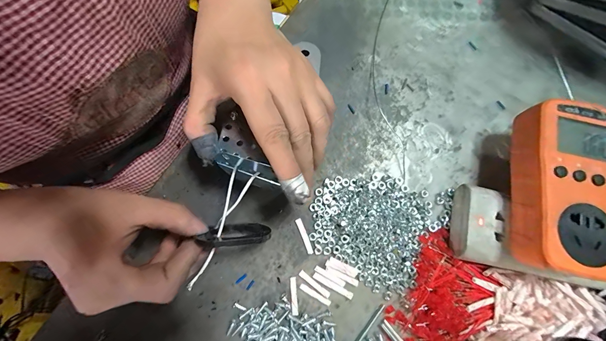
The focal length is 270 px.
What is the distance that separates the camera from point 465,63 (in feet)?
0.90

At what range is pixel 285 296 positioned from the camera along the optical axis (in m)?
0.23

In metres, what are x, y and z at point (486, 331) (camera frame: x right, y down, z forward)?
(0.151, 0.132, 0.220)

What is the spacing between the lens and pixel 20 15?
5.94 inches

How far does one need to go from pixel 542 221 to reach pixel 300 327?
0.648ft

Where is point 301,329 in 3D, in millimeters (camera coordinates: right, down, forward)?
(-2, 133, 224)

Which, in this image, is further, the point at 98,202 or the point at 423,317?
the point at 423,317

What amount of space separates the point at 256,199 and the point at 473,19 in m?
0.29

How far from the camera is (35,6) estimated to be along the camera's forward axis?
15.3 centimetres

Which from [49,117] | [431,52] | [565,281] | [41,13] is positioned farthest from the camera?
[431,52]

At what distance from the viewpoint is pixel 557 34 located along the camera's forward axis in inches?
10.87

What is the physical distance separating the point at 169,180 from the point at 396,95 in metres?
0.23

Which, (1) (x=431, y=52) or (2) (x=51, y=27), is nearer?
(2) (x=51, y=27)

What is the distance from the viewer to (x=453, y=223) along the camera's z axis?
24.0 centimetres

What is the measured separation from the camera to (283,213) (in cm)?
24.3

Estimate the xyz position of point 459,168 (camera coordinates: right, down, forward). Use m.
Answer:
(0.149, -0.001, 0.254)

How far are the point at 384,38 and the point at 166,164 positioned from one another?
287mm

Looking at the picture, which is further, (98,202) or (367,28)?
(367,28)

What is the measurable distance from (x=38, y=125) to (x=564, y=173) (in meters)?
0.38

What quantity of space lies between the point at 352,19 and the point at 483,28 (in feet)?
0.45

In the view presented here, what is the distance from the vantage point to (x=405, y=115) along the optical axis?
262mm

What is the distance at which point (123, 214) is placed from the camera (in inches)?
7.12

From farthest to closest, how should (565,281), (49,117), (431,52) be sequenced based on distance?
(431,52), (565,281), (49,117)
